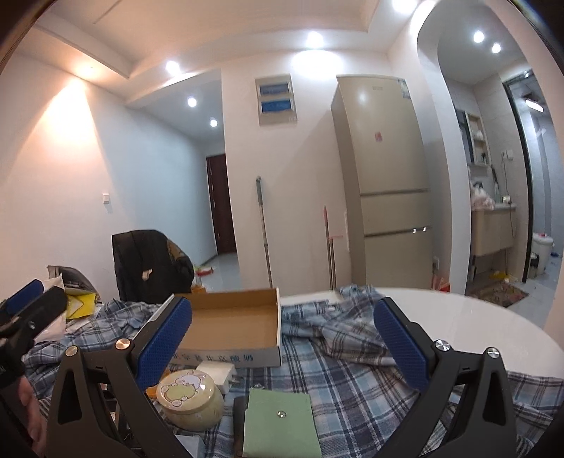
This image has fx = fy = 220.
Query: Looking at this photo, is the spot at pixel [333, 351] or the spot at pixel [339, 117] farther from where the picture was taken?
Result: spot at pixel [339, 117]
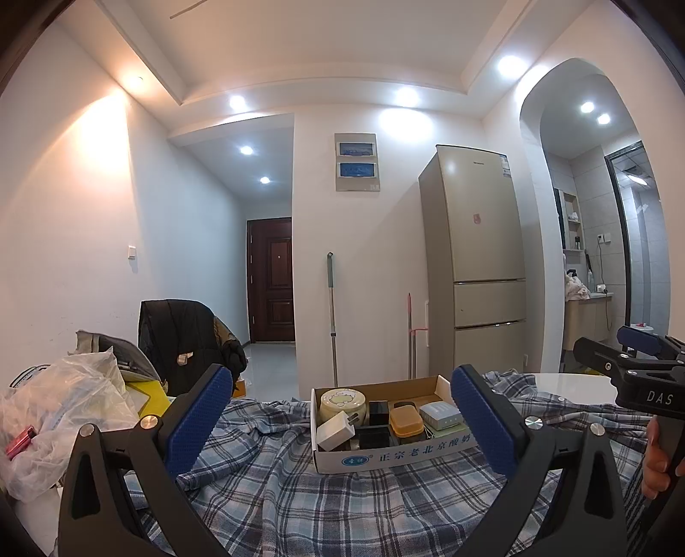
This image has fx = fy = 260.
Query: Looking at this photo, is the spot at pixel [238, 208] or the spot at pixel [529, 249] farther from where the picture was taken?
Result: spot at pixel [238, 208]
